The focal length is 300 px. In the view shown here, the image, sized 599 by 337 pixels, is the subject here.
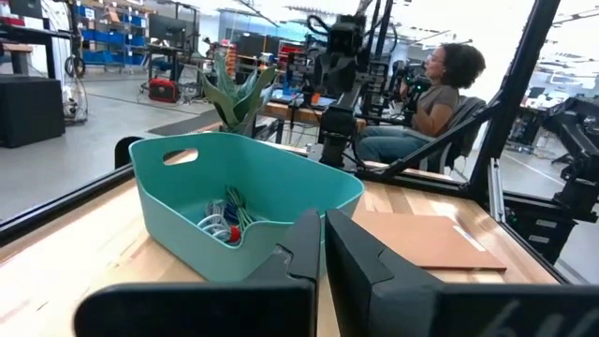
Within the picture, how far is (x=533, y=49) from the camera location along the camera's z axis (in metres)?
0.63

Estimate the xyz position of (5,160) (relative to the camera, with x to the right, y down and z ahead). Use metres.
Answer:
(-2.351, -0.082, 2.378)

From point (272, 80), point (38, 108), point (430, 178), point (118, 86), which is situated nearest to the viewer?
point (272, 80)

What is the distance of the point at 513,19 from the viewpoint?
14.005 feet

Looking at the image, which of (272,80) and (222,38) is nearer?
(272,80)

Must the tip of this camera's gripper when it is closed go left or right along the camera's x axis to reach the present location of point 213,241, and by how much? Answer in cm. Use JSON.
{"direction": "left", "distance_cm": 10.0}

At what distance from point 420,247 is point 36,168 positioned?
2915 millimetres

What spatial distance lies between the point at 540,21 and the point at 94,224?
88.8 centimetres

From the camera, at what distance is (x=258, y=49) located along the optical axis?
15.516 ft

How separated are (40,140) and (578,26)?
20.984 feet

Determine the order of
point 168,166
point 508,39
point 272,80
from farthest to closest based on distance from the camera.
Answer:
point 508,39
point 272,80
point 168,166

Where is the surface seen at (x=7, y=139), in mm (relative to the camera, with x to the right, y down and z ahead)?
(-2533, -267, 2586)

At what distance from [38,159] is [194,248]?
9.810 ft

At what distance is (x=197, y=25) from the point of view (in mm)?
4859

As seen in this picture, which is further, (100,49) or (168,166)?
(100,49)

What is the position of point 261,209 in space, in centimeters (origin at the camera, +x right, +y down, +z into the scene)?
(-6.2, 5.9, 47.1)

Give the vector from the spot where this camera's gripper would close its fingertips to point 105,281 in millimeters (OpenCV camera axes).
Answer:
(-218, 98, 207)

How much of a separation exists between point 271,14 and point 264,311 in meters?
5.35

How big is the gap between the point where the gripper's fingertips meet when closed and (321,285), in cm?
28.5

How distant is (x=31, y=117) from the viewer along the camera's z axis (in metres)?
2.71

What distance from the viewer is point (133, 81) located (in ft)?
18.49

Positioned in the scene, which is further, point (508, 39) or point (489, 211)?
point (508, 39)

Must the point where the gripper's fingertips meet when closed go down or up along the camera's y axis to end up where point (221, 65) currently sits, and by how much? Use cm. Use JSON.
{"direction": "up", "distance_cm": 22.8}

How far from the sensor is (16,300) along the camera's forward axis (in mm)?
277

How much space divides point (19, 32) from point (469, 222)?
14.743ft

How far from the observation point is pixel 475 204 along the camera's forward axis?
28.12 inches

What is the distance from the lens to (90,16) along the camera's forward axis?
455.6cm
